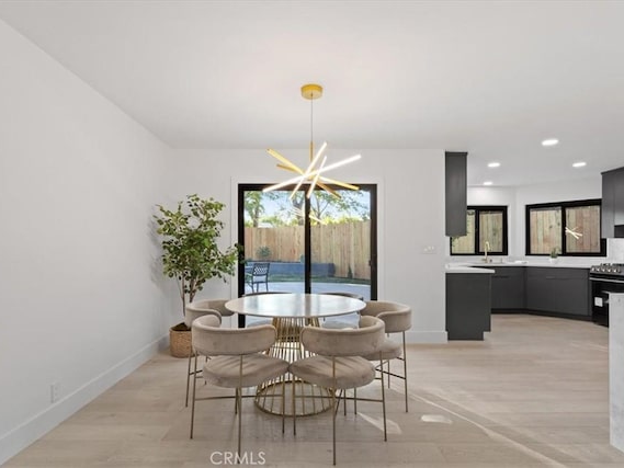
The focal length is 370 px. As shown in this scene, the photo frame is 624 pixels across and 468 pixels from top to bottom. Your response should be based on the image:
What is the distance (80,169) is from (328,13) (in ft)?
7.23

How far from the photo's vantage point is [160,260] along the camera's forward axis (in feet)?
14.6

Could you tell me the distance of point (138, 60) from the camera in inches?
102

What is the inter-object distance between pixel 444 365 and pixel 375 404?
4.29 feet

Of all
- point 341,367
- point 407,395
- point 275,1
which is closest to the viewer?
point 275,1

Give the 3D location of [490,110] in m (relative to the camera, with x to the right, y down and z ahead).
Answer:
(1.66, -1.15, 3.48)

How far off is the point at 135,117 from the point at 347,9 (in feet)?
8.52

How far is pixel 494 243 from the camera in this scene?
7.63m

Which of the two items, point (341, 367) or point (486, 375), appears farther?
point (486, 375)

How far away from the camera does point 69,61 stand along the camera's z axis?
8.57ft

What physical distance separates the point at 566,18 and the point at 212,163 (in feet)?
12.8

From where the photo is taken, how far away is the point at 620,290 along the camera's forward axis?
5526 mm

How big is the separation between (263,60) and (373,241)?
9.75 ft

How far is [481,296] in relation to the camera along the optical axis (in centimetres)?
494

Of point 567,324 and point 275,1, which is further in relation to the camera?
point 567,324

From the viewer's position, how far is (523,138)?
14.4 feet

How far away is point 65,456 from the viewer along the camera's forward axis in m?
2.25

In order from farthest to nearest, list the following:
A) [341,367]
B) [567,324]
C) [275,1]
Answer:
[567,324] > [341,367] > [275,1]

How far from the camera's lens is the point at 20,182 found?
2297mm

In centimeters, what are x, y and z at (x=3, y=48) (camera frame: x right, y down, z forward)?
(-181, -109, 218)

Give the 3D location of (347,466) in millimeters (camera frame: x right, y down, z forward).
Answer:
(202, 1343, 2162)

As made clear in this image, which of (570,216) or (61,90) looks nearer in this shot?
(61,90)

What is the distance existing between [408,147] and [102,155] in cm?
348
